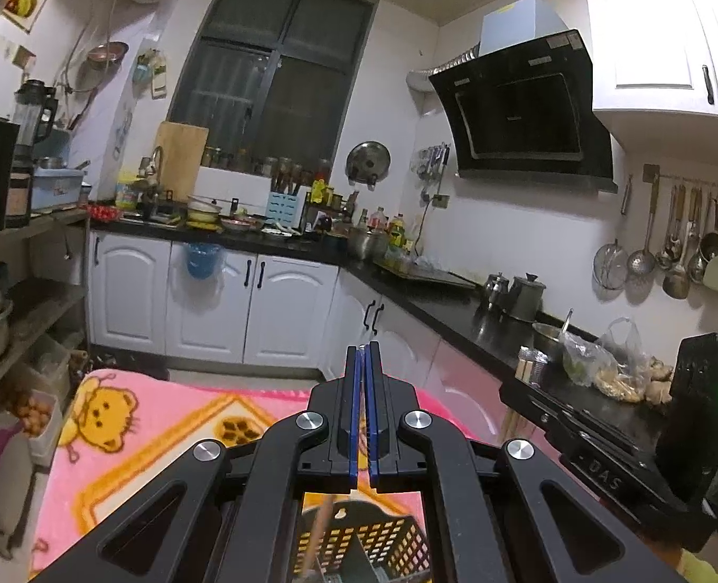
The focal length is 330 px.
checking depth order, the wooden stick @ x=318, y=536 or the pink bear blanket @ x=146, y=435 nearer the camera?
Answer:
wooden stick
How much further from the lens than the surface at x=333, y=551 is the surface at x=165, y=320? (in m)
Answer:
1.09
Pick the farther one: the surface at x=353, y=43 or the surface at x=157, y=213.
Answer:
surface at x=353, y=43
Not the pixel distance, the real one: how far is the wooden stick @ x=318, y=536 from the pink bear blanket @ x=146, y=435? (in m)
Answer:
0.35
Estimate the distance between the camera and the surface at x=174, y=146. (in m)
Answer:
1.54
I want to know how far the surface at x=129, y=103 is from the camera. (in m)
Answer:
1.26
